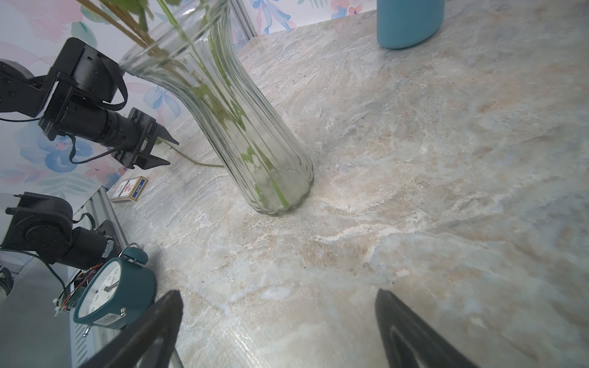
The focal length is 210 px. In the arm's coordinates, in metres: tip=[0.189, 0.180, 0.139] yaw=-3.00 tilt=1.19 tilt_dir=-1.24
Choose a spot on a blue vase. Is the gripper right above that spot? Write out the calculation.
Blue vase: pixel (408, 19)
Where the gripper would land: (337, 330)
Error right in the picture ~ 0.192 m
Error up in the picture ~ 0.371 m
Picture right, in the arm's axes = (cos(yaw), sin(yaw)) = (cos(-3.00), sin(-3.00)) = (-0.990, -0.141)
Picture up, in the arm's axes = (-sin(yaw), cos(yaw)) = (0.141, -0.990)
Move = error right * picture right + error up * picture up = 0.192 * (-0.990, -0.141) + 0.371 * (0.141, -0.990) = (-0.138, -0.394) m
Target = tip + move = (0.189, 0.180) + (-0.138, -0.394) = (0.051, -0.214) m
Length of the move = sqrt((-0.138)**2 + (-0.394)**2) = 0.417 m
Lined up (within 0.02 m)? 0.417 >= 0.02, so no
